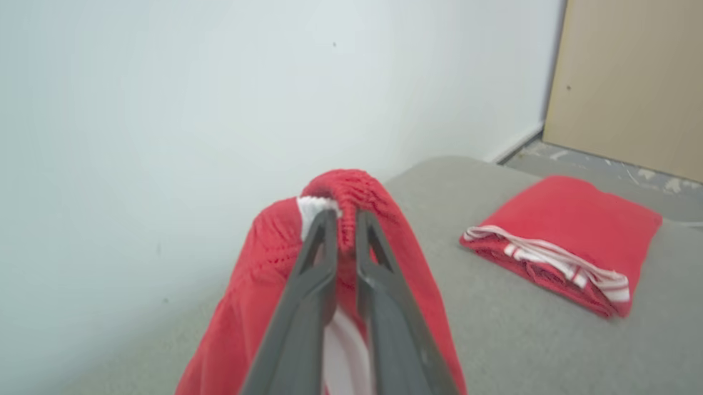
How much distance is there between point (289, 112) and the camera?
58.0 centimetres

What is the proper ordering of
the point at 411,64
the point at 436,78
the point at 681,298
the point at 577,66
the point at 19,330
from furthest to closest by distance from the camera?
the point at 577,66 → the point at 436,78 → the point at 411,64 → the point at 19,330 → the point at 681,298

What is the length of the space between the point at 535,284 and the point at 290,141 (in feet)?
1.400

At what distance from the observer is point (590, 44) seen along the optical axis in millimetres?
1075

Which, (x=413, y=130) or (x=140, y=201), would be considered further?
(x=413, y=130)

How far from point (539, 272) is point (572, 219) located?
9.0 cm

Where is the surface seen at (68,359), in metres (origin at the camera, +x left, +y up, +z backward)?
(0.413, -0.237, -0.455)

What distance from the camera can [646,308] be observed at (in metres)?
0.333

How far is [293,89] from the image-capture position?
57.2 cm

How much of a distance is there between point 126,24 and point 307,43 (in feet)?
0.866

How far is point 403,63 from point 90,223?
24.58 inches

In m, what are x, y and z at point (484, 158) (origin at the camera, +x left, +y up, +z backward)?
(-0.411, 0.121, -1.086)

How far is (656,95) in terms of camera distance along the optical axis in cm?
102.3

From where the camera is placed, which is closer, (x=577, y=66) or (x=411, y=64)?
(x=411, y=64)

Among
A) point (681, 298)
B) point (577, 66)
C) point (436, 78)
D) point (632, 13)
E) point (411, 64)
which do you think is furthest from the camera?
point (577, 66)

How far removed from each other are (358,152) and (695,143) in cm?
103.1

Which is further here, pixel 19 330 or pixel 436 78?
pixel 436 78

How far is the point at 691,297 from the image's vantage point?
34.1 cm

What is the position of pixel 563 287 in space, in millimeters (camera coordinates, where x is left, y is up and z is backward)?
(-210, -89, -342)

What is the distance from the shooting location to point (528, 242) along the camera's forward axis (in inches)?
14.41

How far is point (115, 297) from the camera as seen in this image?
47.8 cm

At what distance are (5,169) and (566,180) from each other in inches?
27.32

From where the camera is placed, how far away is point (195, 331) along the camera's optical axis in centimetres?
35.5
